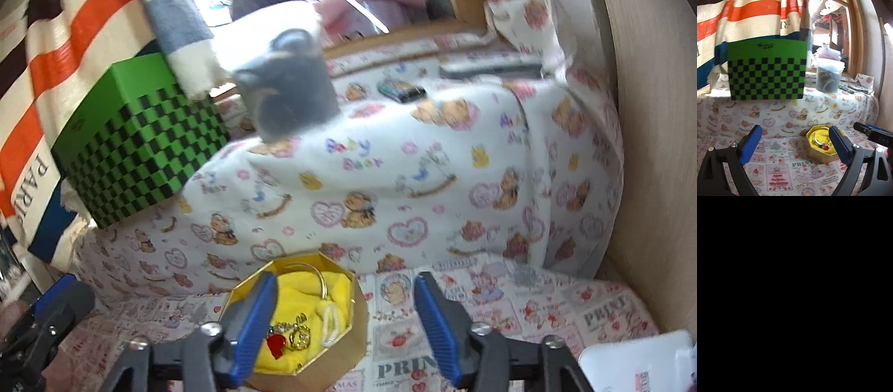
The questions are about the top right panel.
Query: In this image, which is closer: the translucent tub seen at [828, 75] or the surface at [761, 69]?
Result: the surface at [761, 69]
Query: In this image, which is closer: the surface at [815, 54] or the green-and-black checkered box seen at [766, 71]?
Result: the green-and-black checkered box seen at [766, 71]
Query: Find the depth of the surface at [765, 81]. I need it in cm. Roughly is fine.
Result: 18 centimetres
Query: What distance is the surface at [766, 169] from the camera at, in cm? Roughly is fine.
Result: 16 centimetres
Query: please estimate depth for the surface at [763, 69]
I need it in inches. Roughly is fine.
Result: 7 inches
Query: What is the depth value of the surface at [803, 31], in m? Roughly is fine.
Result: 0.20 metres
